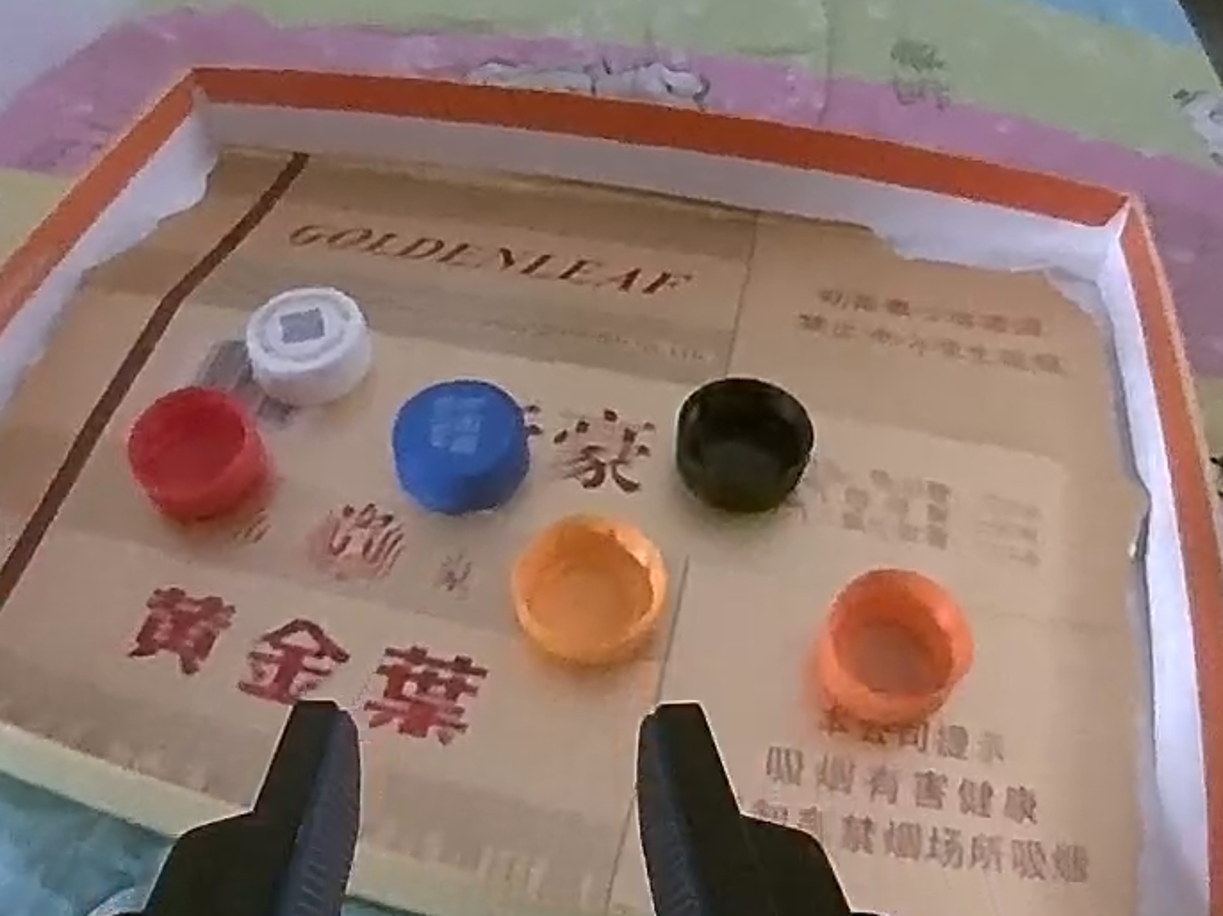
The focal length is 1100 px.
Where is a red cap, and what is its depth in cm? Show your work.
Position in the image: (193, 446)
Opposite edges: (143, 487), (250, 420)
Size in pixels = sqrt((250 - 143)^2 + (487 - 420)^2) = 126 px
Physical size ≈ 2.9 cm
Depth = focal length * physical size / size in pixels = 1100 * 2.9 / 126 = 25.3 cm
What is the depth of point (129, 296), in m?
0.293
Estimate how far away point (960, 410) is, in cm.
26.0
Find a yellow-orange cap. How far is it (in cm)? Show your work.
Position in the image: (590, 576)
Opposite edges: (510, 590), (665, 590)
Size in pixels = 665 - 510 = 155 px
Physical size ≈ 3.1 cm
Depth = focal length * physical size / size in pixels = 1100 * 3.1 / 155 = 22.0 cm
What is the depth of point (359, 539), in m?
0.239
